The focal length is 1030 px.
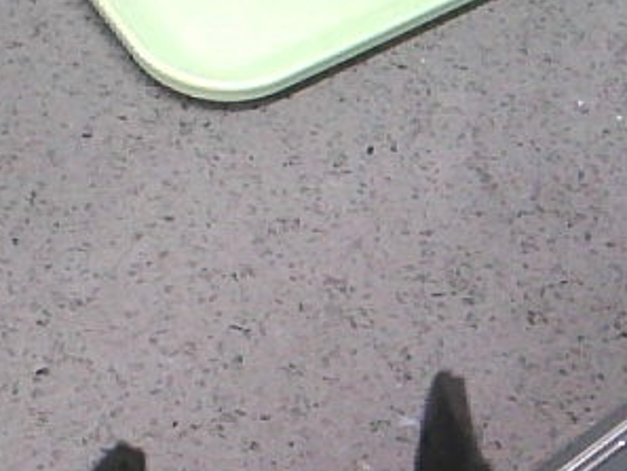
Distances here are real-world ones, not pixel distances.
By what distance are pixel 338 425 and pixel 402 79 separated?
0.432ft

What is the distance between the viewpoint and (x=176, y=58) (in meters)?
0.347

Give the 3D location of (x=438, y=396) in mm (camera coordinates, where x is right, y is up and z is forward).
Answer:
(16, -21, 133)

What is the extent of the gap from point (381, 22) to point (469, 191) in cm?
7.2

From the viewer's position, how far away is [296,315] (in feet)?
0.996

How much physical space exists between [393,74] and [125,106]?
0.302ft

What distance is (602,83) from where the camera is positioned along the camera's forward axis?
369 mm

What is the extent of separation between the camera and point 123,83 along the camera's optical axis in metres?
0.344

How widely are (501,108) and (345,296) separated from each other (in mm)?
96

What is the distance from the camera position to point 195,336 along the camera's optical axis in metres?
0.296

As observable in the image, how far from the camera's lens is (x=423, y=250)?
1.056 ft

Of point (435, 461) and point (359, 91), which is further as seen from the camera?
point (359, 91)

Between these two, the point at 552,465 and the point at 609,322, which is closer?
the point at 552,465

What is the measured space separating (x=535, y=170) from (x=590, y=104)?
0.124ft

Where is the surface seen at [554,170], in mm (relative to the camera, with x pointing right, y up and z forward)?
(80, 22, 345)

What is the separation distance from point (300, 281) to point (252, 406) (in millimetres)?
43

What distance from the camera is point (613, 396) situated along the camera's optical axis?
301 mm

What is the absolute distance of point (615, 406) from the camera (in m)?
0.299

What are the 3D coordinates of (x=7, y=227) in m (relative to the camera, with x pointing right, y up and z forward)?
(-0.091, 0.002, 0.308)

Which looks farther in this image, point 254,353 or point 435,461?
point 254,353

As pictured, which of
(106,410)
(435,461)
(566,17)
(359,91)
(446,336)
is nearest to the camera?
(435,461)

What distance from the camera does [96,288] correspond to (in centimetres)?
30.1

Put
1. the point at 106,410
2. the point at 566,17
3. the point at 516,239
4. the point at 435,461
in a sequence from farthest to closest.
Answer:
1. the point at 566,17
2. the point at 516,239
3. the point at 106,410
4. the point at 435,461
